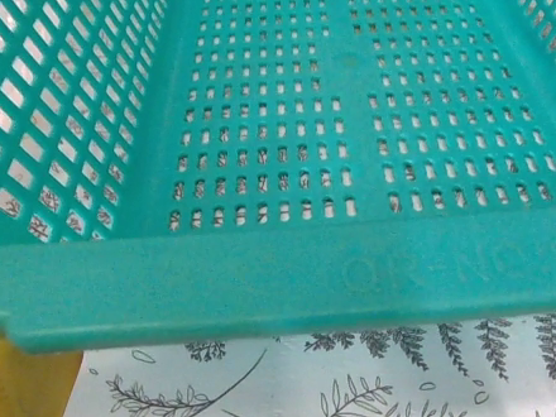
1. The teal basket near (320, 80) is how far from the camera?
10.1 in
